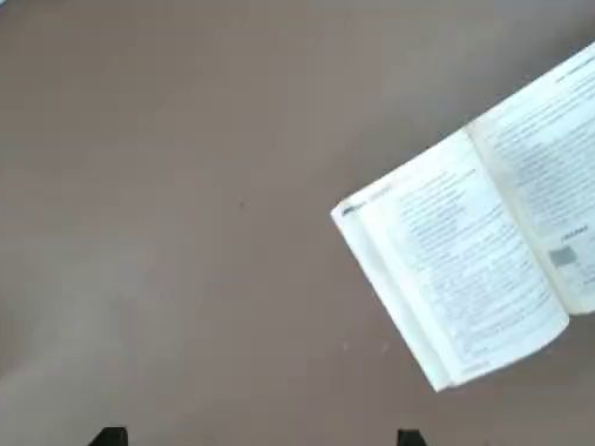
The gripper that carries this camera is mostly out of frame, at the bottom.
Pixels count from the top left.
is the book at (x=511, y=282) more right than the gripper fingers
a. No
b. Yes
b.
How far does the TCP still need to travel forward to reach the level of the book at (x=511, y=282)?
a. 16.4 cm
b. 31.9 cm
b.
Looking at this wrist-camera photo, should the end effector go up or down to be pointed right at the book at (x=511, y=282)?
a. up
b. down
a.
